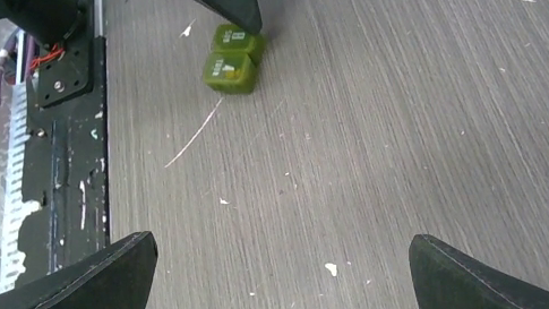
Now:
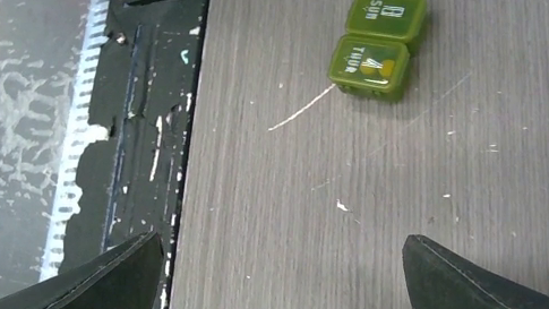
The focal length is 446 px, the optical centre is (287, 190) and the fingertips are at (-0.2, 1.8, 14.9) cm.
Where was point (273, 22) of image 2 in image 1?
[155, 95]
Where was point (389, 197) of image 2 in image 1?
[252, 185]
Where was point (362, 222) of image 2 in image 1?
[239, 207]
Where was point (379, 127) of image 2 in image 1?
[237, 143]
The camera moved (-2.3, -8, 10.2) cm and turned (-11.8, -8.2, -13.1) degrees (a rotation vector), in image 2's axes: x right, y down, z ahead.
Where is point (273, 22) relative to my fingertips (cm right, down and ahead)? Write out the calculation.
In image 1: (155, 95)
Lens distortion: small
Corrected for the turn = (155, 95) rotated by (11.8, 8.2, 13.1) degrees = (251, -24)
Shift in y = -24 − 22 = -46 px
Pixels from centre = -24 − 190 = -214 px
Depth = (focal length × move down − pixels from centre × move ahead) ÷ shift = (446 × (-8) − (-214) × 10.2) ÷ (-46) = (-3568 − (-2182.8)) ÷ (-46) = -1385.2 ÷ (-46) = 30.1 cm
Right of the camera = (x − centre x) × depth ÷ focal length = (273 − 287) × 30.1 ÷ 446 = -0.9 cm
Down from the camera = (y − centre y) × depth ÷ focal length = (22 − 190) × 30.1 ÷ 446 = -11.3 cm
Offset = (right, down, depth) − fingertips = (-0.9, -11.3, 30.1) − (-0.2, 1.8, 14.9) = (-0.7, -13.1, 15.2) cm
Between the fingers? no
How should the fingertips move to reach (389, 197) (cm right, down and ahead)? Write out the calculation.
In image 1: (252, 185)
Lens distortion: small
Corrected for the turn = (252, 185) rotated by (11.8, 8.2, 13.1) degrees = (328, 92)
Shift in y = 92 − 197 = -105 px
Pixels from centre = 92 − 190 = -98 px
Depth = (focal length × move down − pixels from centre × move ahead) ÷ shift = (446 × (-8) − (-98) × 10.2) ÷ (-105) = (-3568 − (-999.6)) ÷ (-105) = -2568.4 ÷ (-105) = 24.5 cm
Right of the camera = (x − centre x) × depth ÷ focal length = (389 − 287) × 24.5 ÷ 446 = 5.6 cm
Down from the camera = (y − centre y) × depth ÷ focal length = (197 − 190) × 24.5 ÷ 446 = 0.4 cm
Offset = (right, down, depth) − fingertips = (5.6, 0.4, 24.5) − (-0.2, 1.8, 14.9) = (5.8, -1.4, 9.6) cm
Between the fingers? no
